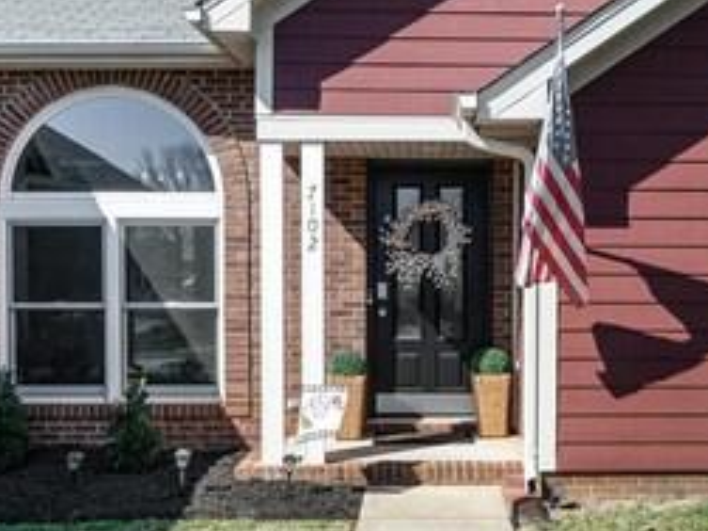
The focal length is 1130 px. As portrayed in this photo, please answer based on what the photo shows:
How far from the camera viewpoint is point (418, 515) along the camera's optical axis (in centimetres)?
741

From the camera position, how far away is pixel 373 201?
972 cm

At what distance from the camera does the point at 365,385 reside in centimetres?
922

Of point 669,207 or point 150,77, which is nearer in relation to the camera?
point 669,207

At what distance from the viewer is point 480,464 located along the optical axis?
26.9ft

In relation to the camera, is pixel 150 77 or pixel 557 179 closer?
pixel 557 179

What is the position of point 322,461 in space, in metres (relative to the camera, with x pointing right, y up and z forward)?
(-0.22, -1.44, 8.28)

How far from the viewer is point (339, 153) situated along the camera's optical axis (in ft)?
30.2

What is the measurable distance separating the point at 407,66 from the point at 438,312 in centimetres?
241

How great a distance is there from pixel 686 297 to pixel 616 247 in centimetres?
58

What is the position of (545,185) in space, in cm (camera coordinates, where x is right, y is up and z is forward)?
(116, 48, 669)

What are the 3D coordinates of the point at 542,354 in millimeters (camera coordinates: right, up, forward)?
(1259, -590, 7399)

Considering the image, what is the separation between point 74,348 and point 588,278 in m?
4.57

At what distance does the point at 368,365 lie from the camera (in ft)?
31.9

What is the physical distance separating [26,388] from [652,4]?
600 centimetres

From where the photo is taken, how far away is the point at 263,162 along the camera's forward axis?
8.35 m

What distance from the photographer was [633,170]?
7.29 metres

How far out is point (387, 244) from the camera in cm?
961

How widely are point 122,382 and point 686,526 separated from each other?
4.93 meters

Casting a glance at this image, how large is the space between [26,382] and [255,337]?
2.00 m

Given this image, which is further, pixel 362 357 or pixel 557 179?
pixel 362 357
